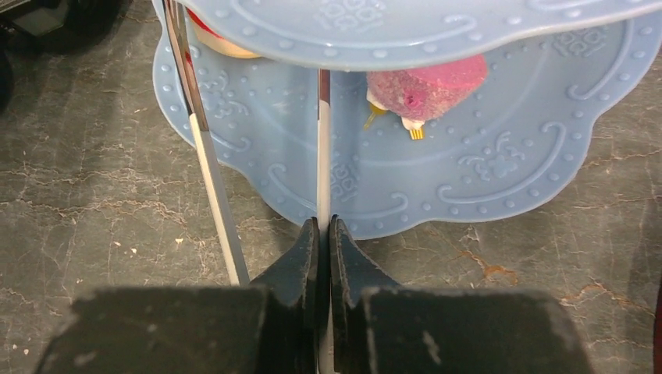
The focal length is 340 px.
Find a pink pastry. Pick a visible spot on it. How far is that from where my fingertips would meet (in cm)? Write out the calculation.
Where the fingertips would meet: at (325, 226), depth ≈ 15.0 cm
Pink pastry: at (417, 93), depth ≈ 14.4 cm
Forward = object depth - fingertip depth = 14.4 - 15.0 = -0.6 cm
Right of the fingertips ≈ 3.9 cm
Down from the fingertips ≈ -5.7 cm
Straight-line distance = sqrt(forward^2 + right^2 + down^2) = sqrt((-0.6)^2 + 3.9^2 + (-5.7)^2) = 6.9 cm
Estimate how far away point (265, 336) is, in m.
0.03
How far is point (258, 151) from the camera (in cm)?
17.5
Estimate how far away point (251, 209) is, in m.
0.18
